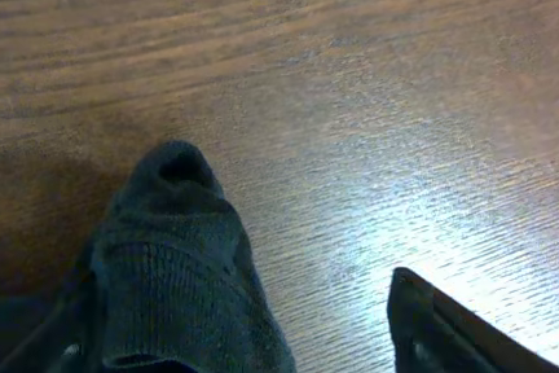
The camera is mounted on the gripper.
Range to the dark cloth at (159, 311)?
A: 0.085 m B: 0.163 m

A

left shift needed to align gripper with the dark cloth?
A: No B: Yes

B

